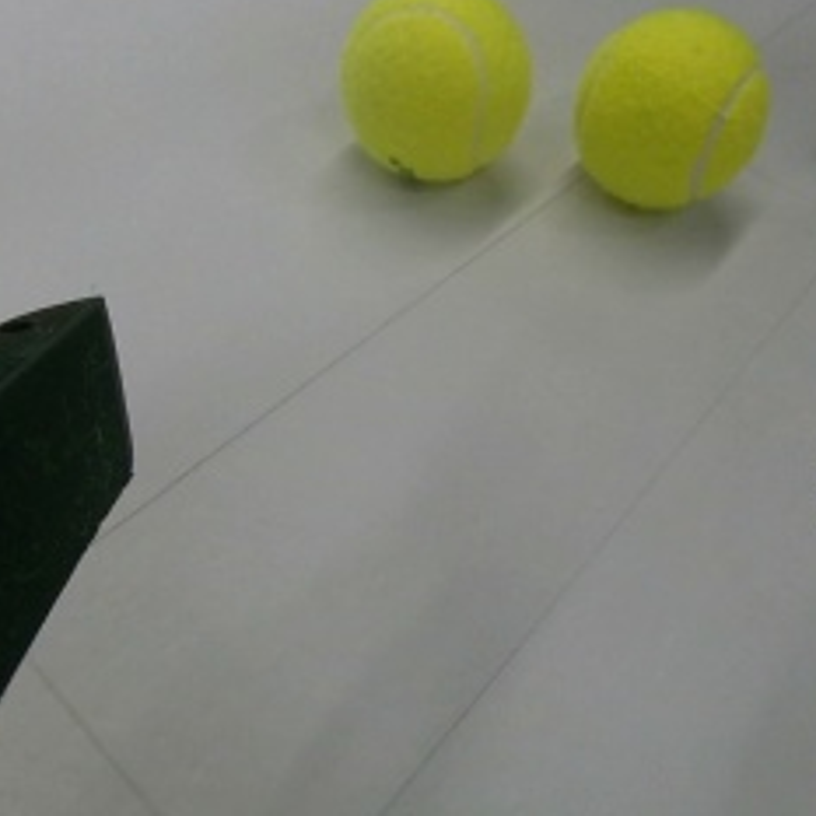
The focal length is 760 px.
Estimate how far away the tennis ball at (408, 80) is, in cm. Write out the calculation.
True size ~ 6.3 cm
Edges: (341, 80), (530, 80)
Size in pixels = 530 - 341 = 189 px
Depth = focal length * true size / size in pixels = 760 * 6.3 / 189 = 25.3 cm
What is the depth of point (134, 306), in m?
0.227
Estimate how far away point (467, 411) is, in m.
0.219
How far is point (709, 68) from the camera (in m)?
0.240
